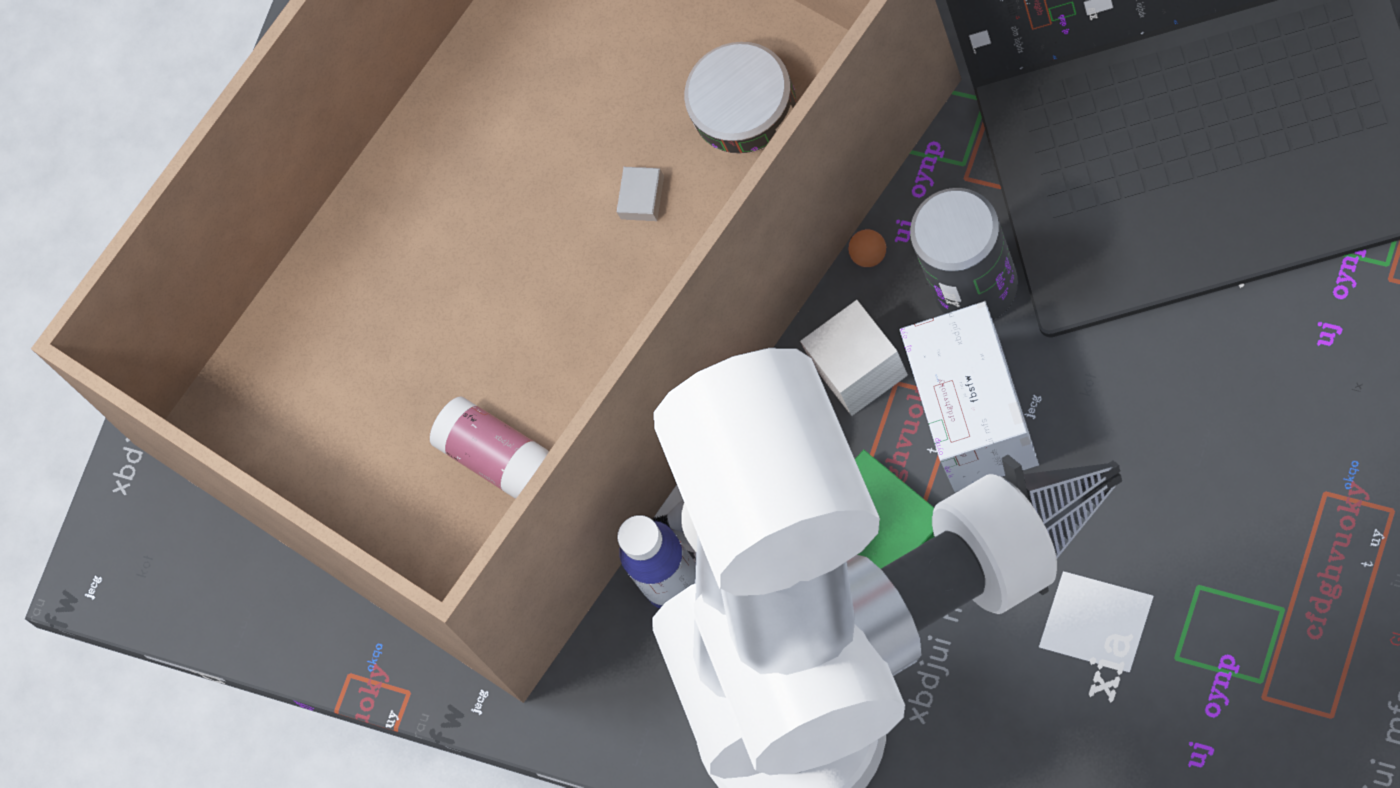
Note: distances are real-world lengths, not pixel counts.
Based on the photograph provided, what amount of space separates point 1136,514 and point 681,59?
0.54 metres

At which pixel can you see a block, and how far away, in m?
(640,193), 2.824 m

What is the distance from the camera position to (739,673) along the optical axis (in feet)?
7.57

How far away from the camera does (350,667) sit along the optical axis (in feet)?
9.06

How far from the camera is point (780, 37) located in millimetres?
2864

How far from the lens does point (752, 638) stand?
2.27 m

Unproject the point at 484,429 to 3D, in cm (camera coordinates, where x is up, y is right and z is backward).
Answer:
(-2.7, -16.6, -275.4)

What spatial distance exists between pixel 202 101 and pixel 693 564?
1.42m

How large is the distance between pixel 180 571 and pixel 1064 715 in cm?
71.0

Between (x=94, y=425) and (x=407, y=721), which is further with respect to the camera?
(x=94, y=425)

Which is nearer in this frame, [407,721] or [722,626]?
[722,626]

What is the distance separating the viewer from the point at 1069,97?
2.78 metres

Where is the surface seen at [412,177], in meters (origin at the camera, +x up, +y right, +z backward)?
(0.175, -0.232, -2.891)

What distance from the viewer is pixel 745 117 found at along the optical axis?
280.8cm

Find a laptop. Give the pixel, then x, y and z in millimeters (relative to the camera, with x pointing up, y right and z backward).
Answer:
(1184,142), at (193, 373, -2751)

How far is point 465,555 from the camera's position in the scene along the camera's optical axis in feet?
9.09

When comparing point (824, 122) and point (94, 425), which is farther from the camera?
point (94, 425)

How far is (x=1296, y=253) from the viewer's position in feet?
8.87

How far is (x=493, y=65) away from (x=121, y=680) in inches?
42.45
